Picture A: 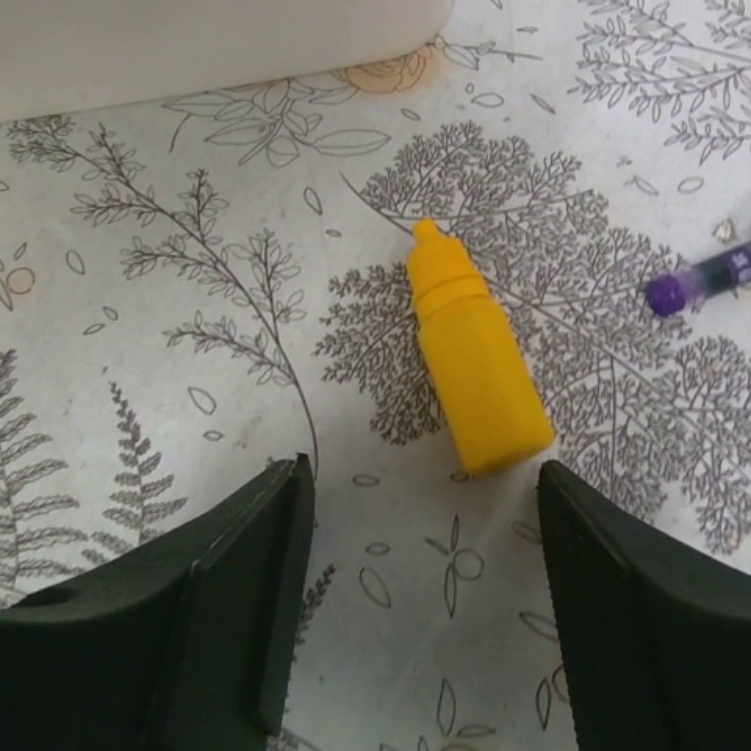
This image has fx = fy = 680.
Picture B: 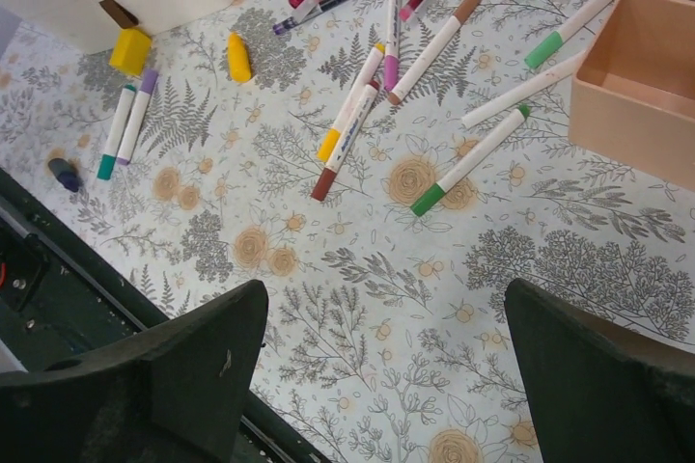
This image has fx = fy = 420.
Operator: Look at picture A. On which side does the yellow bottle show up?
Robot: right
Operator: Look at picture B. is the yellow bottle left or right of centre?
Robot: left
